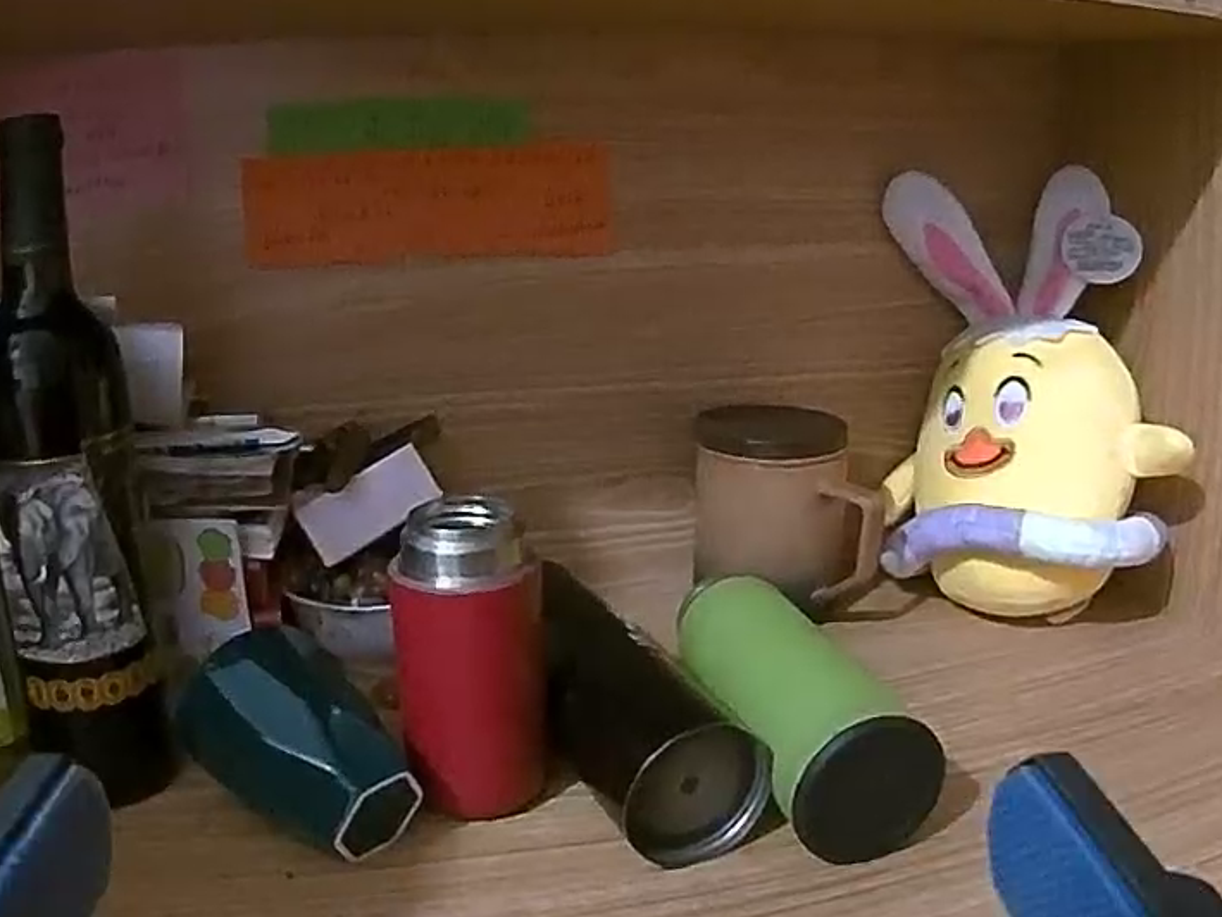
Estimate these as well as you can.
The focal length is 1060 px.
- Sweeping your eyes across this photo in one direction, from which side, left or right, should you start so that the tan lidded mug is seen before the red flask?
- right
- Loading items starting from the right side of the image, is the tan lidded mug loaded after or before the red flask?
- before
- A list sorted from nearest to farthest from the camera puts the tan lidded mug before the dark teal cup. Is that order wrong or correct?
- wrong
- If the camera fired its flash, would the wine bottle at pixel x=57, y=454 catch more of that light than the tan lidded mug?
- yes
- Hooking the wine bottle at pixel x=57, y=454 and towing it leftward across the picture would take it which way, toward the centre or away from the centre?
- away from the centre
- If a hook dragged the dark teal cup horizontally until it lined up with the picture's centre, would it move left or right?
- right
